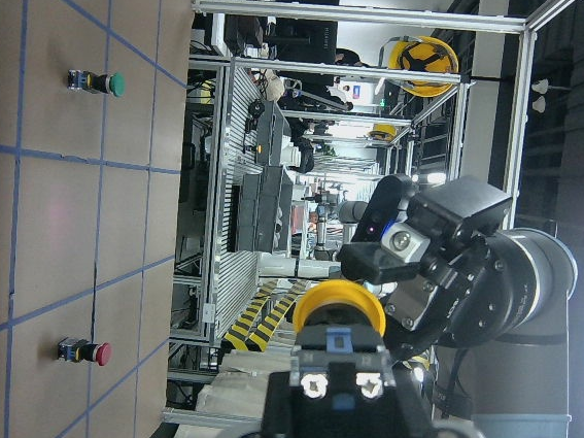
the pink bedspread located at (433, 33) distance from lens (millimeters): no pink bedspread in this image
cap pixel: (339, 306)
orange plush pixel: not in frame
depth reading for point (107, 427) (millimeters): 1030
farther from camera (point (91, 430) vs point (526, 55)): point (526, 55)
